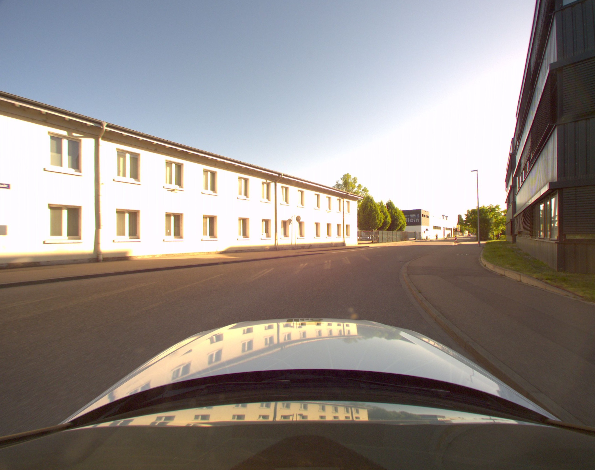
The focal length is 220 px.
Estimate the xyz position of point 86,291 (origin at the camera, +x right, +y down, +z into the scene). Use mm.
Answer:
(-5547, 1466, 5730)

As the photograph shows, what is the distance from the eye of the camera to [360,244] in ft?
107

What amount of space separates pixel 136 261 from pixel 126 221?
7.57 feet

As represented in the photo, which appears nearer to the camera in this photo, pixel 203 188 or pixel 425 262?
pixel 425 262

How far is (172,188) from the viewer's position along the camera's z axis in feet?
42.8

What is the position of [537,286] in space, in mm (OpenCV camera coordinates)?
(6242, 1396, 5903)

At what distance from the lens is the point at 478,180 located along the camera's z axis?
25680 millimetres

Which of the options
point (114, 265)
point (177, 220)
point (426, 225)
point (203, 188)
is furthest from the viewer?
point (426, 225)

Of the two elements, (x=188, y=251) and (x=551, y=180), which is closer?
(x=551, y=180)

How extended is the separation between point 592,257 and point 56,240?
1934 centimetres

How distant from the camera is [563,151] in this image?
266 inches

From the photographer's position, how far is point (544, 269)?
6969 millimetres

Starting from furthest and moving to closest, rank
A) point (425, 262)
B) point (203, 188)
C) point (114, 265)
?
point (203, 188) → point (425, 262) → point (114, 265)

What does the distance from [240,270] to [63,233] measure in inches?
326

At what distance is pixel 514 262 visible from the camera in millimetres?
8380

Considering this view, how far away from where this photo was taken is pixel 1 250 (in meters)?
8.49

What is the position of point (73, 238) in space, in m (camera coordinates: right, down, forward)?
(-10.45, 0.20, 10.18)

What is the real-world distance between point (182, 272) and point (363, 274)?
7129 mm

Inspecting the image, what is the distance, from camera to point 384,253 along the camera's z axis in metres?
17.6

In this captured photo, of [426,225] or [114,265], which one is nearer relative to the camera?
[114,265]

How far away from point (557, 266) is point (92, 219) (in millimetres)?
18086

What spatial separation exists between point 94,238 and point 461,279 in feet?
50.2

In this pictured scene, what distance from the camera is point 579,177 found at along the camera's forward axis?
6517mm
